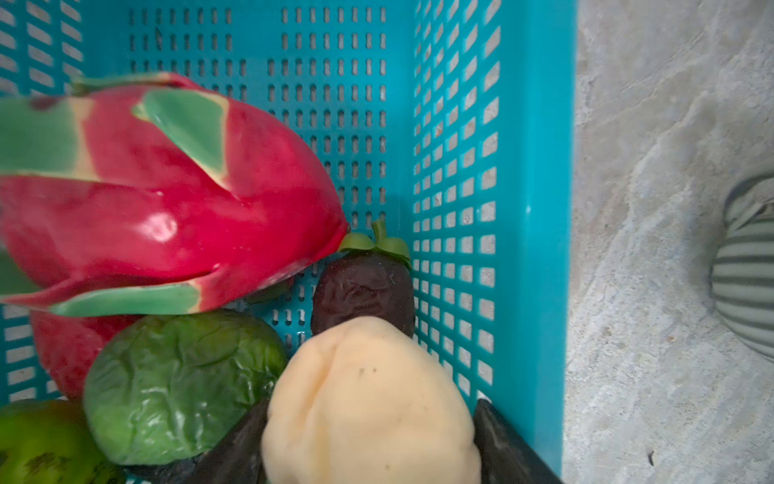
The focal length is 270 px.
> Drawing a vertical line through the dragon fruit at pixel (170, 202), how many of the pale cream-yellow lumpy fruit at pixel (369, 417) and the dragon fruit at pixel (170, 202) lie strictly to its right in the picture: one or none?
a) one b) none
a)
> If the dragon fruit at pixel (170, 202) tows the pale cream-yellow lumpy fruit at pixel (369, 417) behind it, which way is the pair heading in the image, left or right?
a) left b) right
a)
